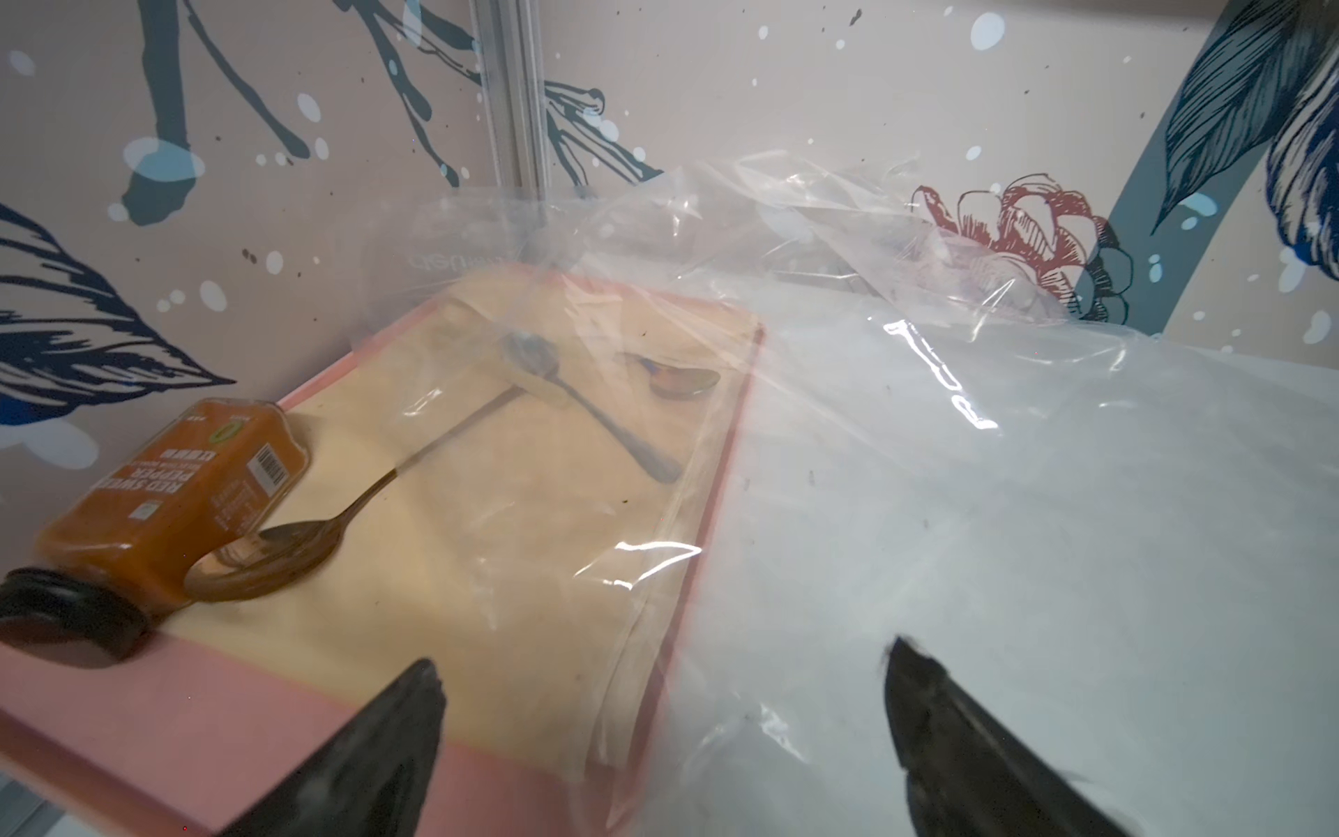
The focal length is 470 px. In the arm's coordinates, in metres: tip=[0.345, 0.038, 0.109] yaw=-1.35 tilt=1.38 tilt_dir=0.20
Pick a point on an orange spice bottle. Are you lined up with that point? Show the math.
Orange spice bottle: pixel (174, 493)
Going straight down, the gripper lands at: (649, 824)
Gap right in the image ≈ -0.203 m
Gap up in the image ≈ 0.093 m
Image right, in the arm's axes = (cos(yaw), sin(yaw)) = (cos(-1.35), sin(-1.35)) = (0.219, -0.976)
Image up, in the arm's axes = (-sin(yaw), cos(yaw)) = (0.976, 0.219)
Move = gap right * image right + gap up * image up = -0.203 * (0.219, -0.976) + 0.093 * (0.976, 0.219) = (0.046, 0.218) m
New position = tip + move = (0.345, 0.038) + (0.046, 0.218) = (0.391, 0.256) m
Length of the move = sqrt(0.046^2 + 0.218^2) = 0.223 m
Lined up (within 0.02 m)? 0.223 >= 0.02, so no
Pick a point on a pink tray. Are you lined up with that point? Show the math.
Pink tray: pixel (182, 717)
Going straight down, the gripper lands at: (649, 824)
Gap right in the image ≈ -0.168 m
Gap up in the image ≈ 0.026 m
Image right, in the arm's axes = (cos(yaw), sin(yaw)) = (cos(-1.35), sin(-1.35)) = (0.219, -0.976)
Image up, in the arm's axes = (-sin(yaw), cos(yaw)) = (0.976, 0.219)
Move = gap right * image right + gap up * image up = -0.168 * (0.219, -0.976) + 0.026 * (0.976, 0.219) = (-0.011, 0.170) m
New position = tip + move = (0.345, 0.038) + (-0.011, 0.170) = (0.334, 0.208) m
Length of the move = sqrt((-0.011)^2 + 0.170^2) = 0.170 m
Lined up (within 0.02 m)? 0.170 >= 0.02, so no
